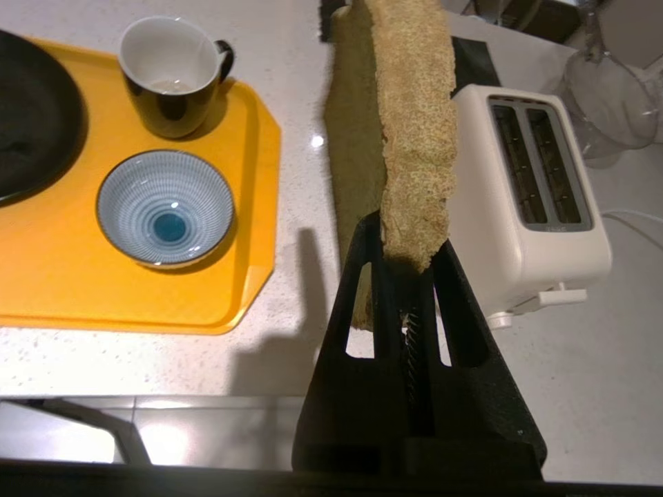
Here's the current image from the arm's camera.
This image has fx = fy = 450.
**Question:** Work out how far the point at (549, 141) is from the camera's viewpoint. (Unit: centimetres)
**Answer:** Depth: 45.2 centimetres.

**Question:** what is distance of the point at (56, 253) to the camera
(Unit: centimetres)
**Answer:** The point at (56, 253) sits about 40.7 centimetres away.

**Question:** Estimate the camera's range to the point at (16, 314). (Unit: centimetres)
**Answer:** Looks like 38.4 centimetres.

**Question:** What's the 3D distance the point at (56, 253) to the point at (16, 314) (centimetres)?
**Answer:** Somewhere around 6.0 centimetres.

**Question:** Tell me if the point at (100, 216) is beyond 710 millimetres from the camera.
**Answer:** no

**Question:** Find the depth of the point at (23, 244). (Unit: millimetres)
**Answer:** 401 millimetres.

